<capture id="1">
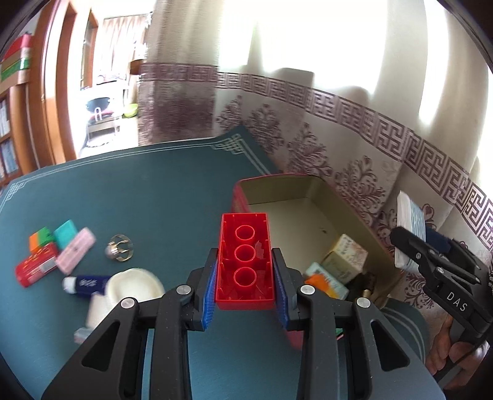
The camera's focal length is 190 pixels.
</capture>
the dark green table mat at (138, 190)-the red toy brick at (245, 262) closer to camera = The red toy brick.
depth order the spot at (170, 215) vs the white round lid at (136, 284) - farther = The spot at (170, 215).
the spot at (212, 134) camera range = 0.53 m.
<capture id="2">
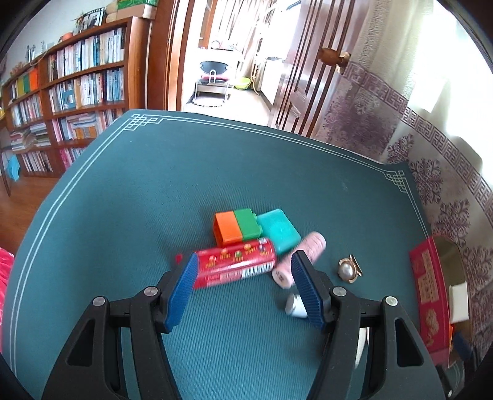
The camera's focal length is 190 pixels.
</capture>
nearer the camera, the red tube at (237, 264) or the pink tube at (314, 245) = The red tube.
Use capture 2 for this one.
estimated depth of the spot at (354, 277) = 0.18 m.
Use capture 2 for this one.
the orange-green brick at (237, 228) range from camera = 0.18 m.
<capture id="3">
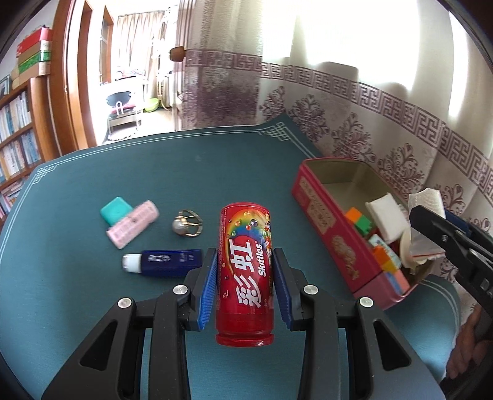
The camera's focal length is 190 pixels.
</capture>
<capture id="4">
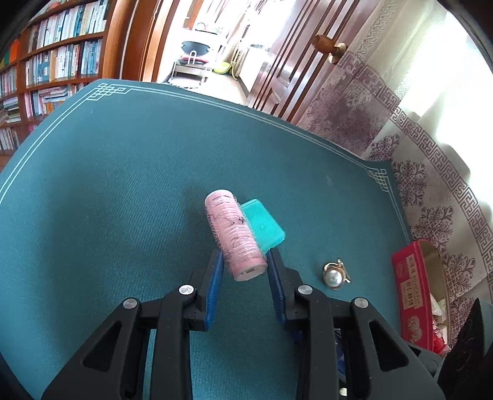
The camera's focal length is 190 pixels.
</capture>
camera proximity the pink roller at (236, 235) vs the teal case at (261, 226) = The pink roller.
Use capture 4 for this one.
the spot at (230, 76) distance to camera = 3.29 m.
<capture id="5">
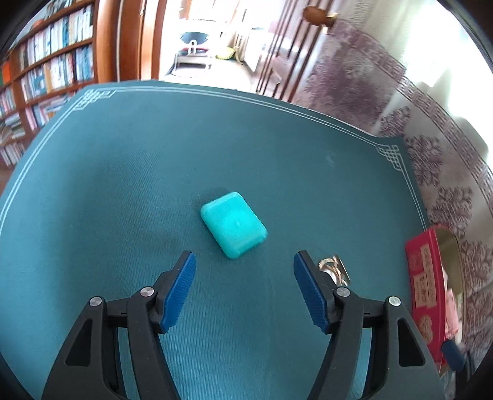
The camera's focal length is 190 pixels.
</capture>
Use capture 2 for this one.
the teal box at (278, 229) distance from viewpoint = 0.21 m.
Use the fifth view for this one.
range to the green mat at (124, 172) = 0.17 m.
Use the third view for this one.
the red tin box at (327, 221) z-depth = 0.23 m.
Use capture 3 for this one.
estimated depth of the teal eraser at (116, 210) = 0.22 m.
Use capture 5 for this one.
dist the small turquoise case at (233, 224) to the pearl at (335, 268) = 0.10 m.
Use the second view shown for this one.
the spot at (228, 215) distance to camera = 0.19 m.
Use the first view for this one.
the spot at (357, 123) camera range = 0.25 m.
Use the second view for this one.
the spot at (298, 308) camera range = 0.15 m.
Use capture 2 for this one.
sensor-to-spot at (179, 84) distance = 1.79 m.
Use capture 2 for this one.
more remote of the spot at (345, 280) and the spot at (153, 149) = The spot at (153, 149).
